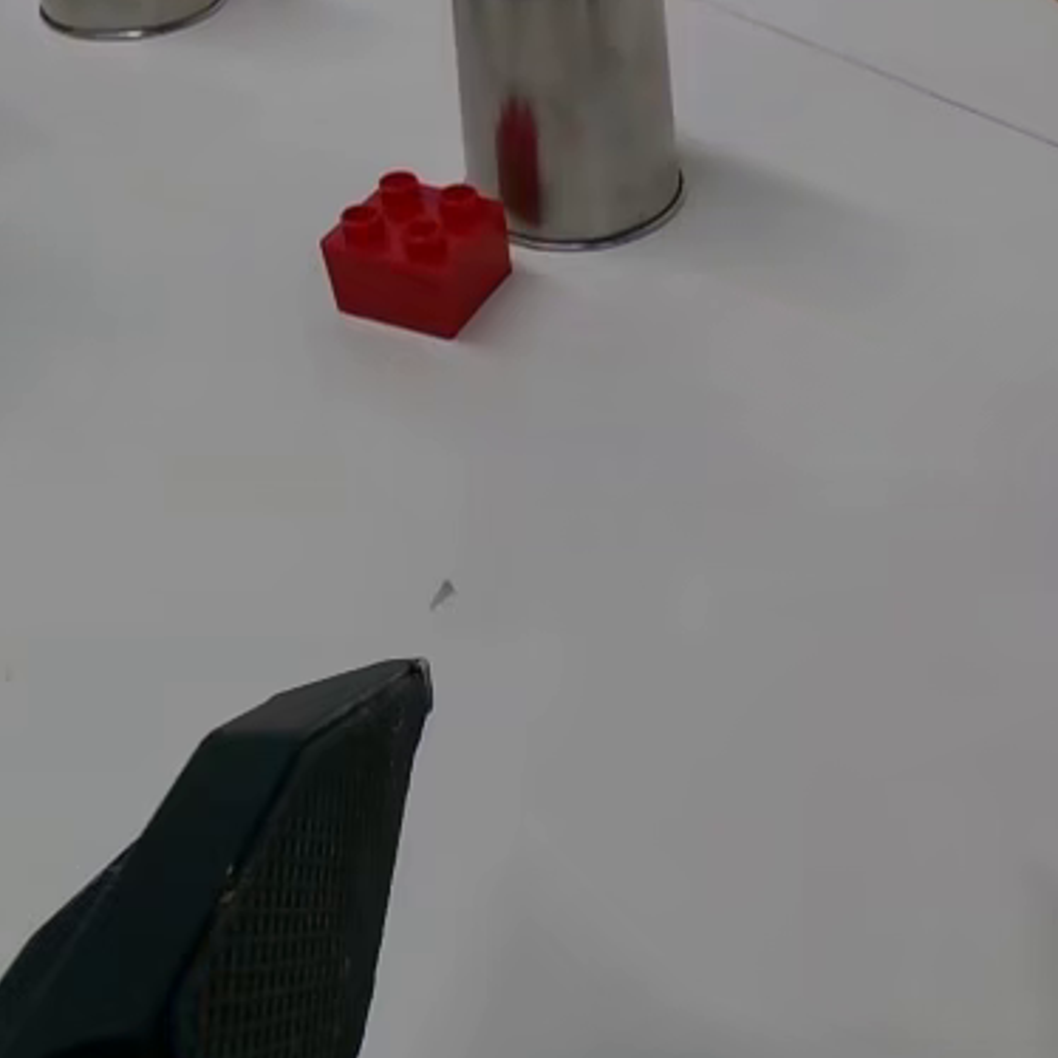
In reality, the block at <417, 250> is 4.1 cm wide.
The camera's distance to the block at <417, 250> comes out to 24.4 cm.
